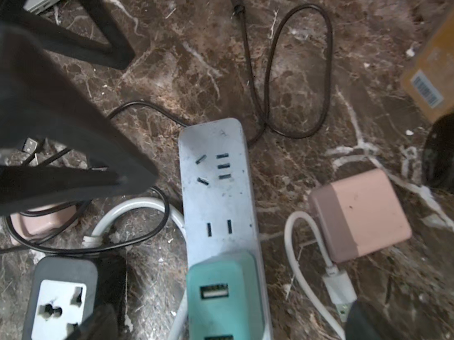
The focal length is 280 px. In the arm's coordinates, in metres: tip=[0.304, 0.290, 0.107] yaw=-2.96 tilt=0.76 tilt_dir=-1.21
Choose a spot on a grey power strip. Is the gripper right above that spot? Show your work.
Grey power strip: pixel (214, 153)
Going straight down, the gripper lands at: (242, 307)
Error right in the picture ≈ -0.025 m
Error up in the picture ≈ 0.076 m
Picture right, in the arm's axes = (cos(yaw), sin(yaw)) = (cos(-2.96), sin(-2.96)) = (-0.984, -0.181)
Picture up, in the arm's axes = (-sin(yaw), cos(yaw)) = (0.181, -0.984)
Move = error right × picture right + error up × picture up = -0.025 × (-0.984, -0.181) + 0.076 × (0.181, -0.984) = (0.038, -0.070) m
Target = tip + move = (0.304, 0.290) + (0.038, -0.070) = (0.342, 0.220) m
Length of the move = √(0.038² + (-0.070)²) = 0.080 m
Lined up (within 0.02 m)? 0.080 ≥ 0.02, so no
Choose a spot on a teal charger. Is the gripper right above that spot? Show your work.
Teal charger: pixel (225, 304)
Going straight down, the gripper lands at: (242, 307)
Error right in the picture ≈ -0.008 m
Error up in the picture ≈ 0.000 m
Picture right, in the arm's axes = (cos(yaw), sin(yaw)) = (cos(-2.96), sin(-2.96)) = (-0.984, -0.181)
Picture up, in the arm's axes = (-sin(yaw), cos(yaw)) = (0.181, -0.984)
Move = error right × picture right + error up × picture up = -0.008 × (-0.984, -0.181) + 0.000 × (0.181, -0.984) = (0.008, 0.001) m
Target = tip + move = (0.304, 0.290) + (0.008, 0.001) = (0.312, 0.291) m
Length of the move = √(0.008² + 0.001²) = 0.008 m
Lined up (within 0.02 m)? 0.008 < 0.02, so yes
